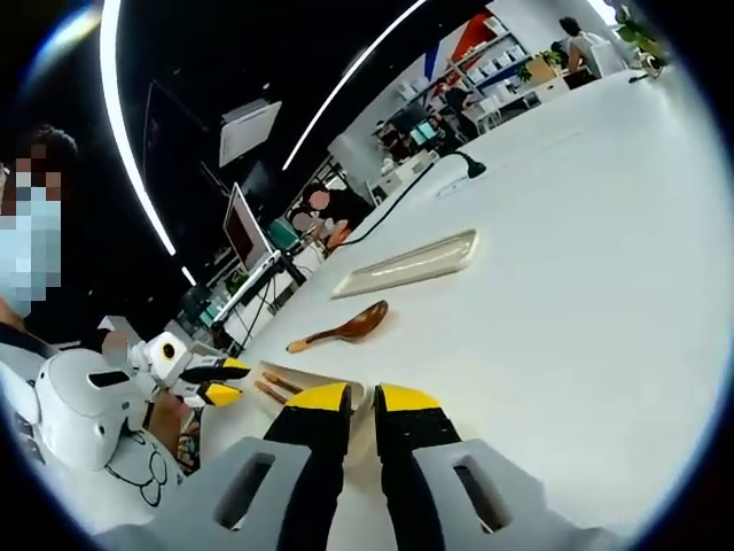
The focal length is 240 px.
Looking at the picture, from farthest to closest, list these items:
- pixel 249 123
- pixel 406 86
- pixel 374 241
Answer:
pixel 406 86
pixel 249 123
pixel 374 241

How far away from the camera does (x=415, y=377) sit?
0.435ft

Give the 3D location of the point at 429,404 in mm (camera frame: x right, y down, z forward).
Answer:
(26, 50, 83)

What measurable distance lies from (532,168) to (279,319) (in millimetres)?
575

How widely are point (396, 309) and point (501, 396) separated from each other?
0.138 metres

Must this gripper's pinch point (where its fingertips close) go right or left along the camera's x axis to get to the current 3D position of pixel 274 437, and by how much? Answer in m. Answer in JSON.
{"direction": "left", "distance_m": 0.039}

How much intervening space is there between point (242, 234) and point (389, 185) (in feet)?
9.905

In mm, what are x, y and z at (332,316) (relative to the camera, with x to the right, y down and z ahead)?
(-42, 54, 315)

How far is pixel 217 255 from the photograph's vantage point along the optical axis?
16.009 ft

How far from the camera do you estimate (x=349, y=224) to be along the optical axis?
2.430 m

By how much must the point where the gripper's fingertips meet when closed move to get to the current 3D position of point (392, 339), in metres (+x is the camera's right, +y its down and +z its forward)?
(0.011, -0.006, 0.053)

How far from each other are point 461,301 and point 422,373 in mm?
59

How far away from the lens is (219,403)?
237mm

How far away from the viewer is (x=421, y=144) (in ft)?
11.499

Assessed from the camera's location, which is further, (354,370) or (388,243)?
(388,243)

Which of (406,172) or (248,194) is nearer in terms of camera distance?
(248,194)

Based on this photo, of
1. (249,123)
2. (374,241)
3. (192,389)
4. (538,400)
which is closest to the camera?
(538,400)

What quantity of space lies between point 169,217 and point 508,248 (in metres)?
4.501

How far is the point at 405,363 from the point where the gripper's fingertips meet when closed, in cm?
2.6

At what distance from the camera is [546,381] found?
0.072m

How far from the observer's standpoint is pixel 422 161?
3.568m

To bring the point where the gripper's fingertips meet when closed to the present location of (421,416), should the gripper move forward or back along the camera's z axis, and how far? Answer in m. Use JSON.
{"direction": "back", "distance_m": 0.053}

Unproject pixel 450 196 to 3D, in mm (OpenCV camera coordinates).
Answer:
(146, -133, 378)

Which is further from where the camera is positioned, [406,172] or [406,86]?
[406,86]

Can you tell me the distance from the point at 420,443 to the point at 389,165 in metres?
4.661

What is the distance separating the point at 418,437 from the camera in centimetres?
6.2

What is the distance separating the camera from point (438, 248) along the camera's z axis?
25.1 cm
